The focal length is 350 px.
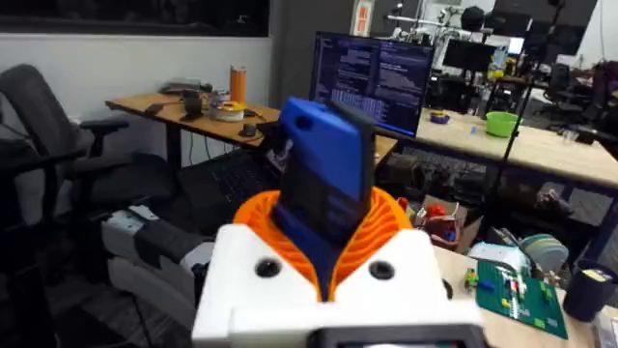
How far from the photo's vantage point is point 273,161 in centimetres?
105.3

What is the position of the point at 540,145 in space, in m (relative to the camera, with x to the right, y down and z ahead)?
(1.382, -0.143, 2.149)

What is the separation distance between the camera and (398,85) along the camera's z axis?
139.9cm

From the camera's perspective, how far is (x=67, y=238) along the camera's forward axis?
6.267 ft

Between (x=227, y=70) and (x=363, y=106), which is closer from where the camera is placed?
(x=363, y=106)

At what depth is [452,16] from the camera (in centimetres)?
586.8

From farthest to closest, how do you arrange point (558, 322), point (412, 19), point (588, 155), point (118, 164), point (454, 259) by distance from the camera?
point (412, 19), point (588, 155), point (118, 164), point (454, 259), point (558, 322)

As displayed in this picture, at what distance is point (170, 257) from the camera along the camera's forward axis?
42.4cm

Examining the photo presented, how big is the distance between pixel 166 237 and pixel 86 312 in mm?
1457

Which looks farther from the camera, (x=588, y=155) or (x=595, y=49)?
(x=595, y=49)

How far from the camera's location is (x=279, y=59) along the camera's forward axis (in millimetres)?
3290

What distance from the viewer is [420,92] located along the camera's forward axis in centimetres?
134.1

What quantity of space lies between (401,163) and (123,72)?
2004 millimetres

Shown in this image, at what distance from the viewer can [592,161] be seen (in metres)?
1.956

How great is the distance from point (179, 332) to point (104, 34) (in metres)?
1.639

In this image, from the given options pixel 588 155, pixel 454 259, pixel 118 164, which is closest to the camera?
pixel 454 259

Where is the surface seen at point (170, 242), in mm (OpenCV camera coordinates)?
(-177, 91, 437)

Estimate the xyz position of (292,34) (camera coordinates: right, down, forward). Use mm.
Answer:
(-187, -1192, 3125)

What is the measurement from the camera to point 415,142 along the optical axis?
2.036 metres

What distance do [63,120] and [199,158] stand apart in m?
1.174

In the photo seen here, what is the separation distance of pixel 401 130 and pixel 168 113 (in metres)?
1.179

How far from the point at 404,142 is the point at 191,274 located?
1.819 metres

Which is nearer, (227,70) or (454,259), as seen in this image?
(454,259)
